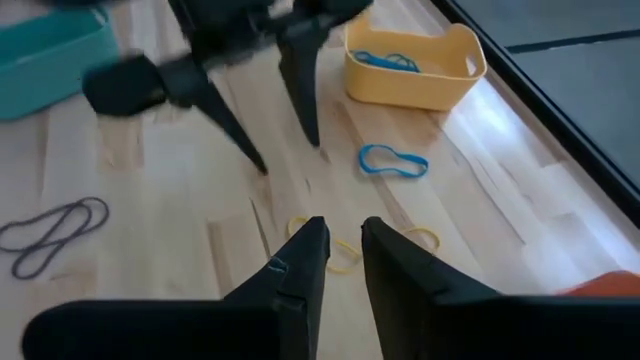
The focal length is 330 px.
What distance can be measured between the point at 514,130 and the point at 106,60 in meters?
0.468

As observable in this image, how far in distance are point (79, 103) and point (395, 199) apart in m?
0.348

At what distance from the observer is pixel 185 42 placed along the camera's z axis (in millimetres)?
414

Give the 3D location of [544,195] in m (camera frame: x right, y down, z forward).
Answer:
(0.236, 0.019, 0.337)

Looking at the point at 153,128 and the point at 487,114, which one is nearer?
the point at 153,128

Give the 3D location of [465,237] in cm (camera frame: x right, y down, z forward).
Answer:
(13.7, 5.6, 30.3)

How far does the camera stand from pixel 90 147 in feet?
1.041

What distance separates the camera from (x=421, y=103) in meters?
0.373

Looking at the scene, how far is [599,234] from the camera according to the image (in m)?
0.317

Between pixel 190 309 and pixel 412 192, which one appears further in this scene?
pixel 412 192

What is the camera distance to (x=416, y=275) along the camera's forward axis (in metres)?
0.067

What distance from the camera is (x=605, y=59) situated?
2034 mm

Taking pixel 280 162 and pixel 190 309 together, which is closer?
pixel 190 309

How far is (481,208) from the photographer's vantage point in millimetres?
322

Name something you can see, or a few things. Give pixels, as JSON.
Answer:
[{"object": "blue band", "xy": [393, 159]}]

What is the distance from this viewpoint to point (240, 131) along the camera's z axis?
22.2 cm

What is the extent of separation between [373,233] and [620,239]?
0.363 m

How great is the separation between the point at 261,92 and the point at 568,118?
1.190 ft
